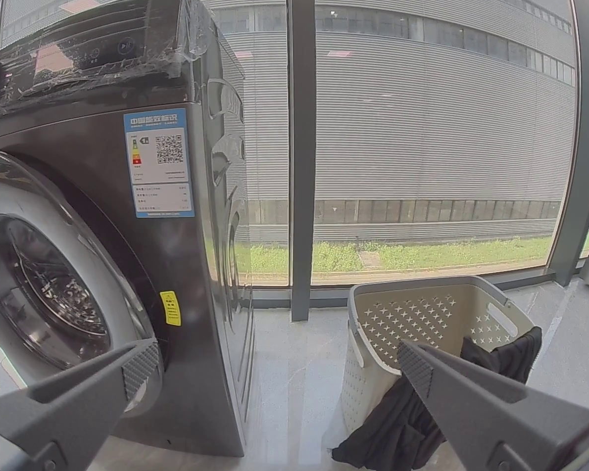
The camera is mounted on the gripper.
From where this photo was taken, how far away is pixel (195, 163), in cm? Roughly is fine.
23 cm
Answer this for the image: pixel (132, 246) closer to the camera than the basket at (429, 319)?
yes
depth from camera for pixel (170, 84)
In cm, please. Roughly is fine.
19 cm
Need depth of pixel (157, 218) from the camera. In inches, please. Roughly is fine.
9 in
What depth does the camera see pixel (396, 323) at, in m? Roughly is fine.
0.61 m
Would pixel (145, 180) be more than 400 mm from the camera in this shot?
no
